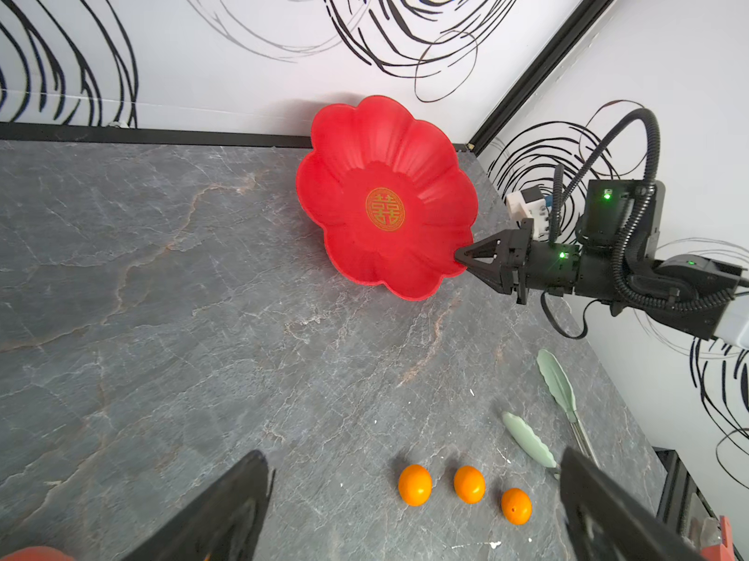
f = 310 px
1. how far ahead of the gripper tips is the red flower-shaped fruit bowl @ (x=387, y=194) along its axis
37.9 centimeters
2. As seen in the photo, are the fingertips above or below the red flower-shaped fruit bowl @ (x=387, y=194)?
below
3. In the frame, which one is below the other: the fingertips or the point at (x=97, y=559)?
the point at (x=97, y=559)
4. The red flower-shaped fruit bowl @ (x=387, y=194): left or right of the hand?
left
